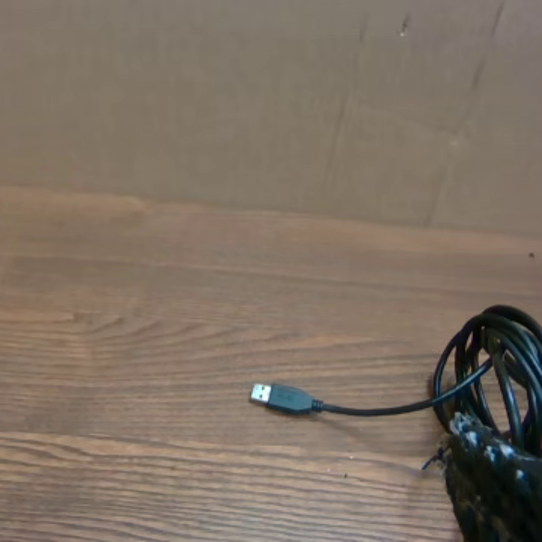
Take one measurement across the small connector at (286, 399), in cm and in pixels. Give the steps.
Real size ~ 4.5 cm
Edge pixels: (253, 390), (319, 408)
Apparent size = sqrt((319 - 253)**2 + (408 - 390)**2) = 68 px
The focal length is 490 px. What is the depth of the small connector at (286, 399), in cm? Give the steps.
Distance = focal length * real size / apparent size = 490 * 4.5 / 68 = 32.4 cm
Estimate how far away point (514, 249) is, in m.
0.602
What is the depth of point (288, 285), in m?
0.471
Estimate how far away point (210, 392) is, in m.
0.339
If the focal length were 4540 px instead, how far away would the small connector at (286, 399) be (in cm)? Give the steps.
Distance = focal length * real size / apparent size = 4540 * 4.5 / 68 = 300.4 cm
